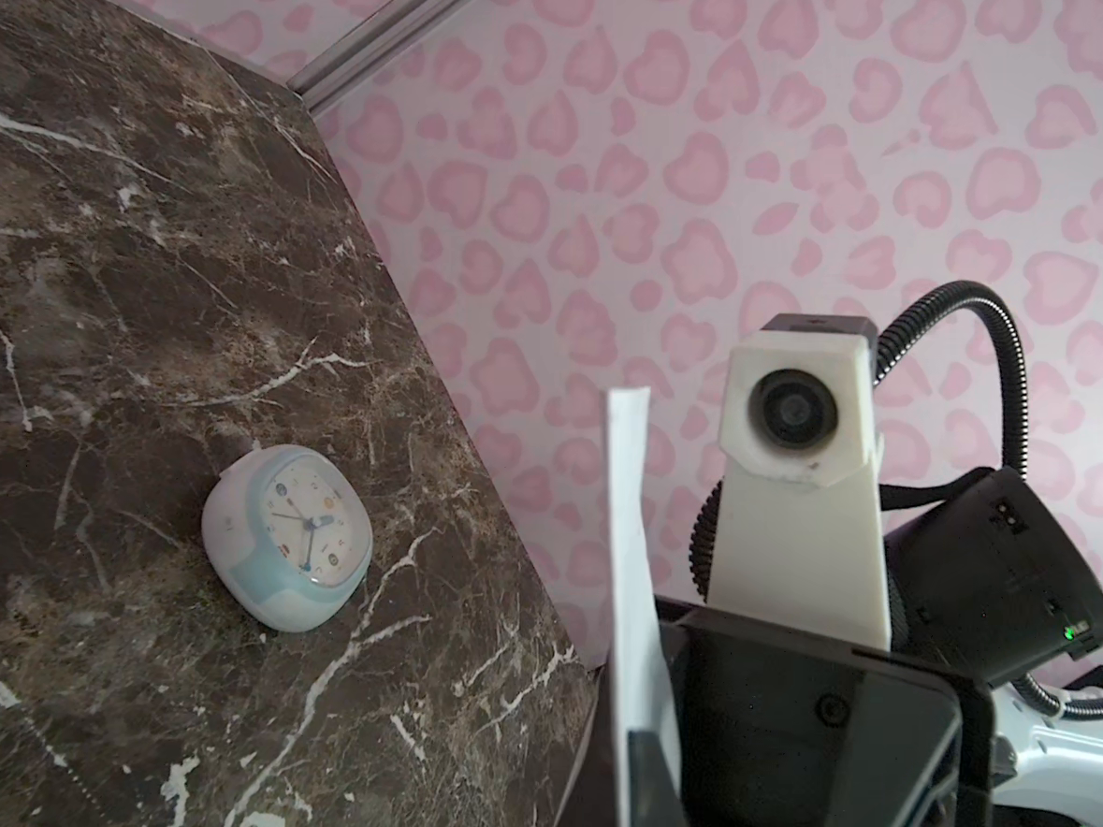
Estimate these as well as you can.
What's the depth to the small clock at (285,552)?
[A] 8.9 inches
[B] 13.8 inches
B
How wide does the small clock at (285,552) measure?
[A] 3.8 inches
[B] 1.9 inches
A
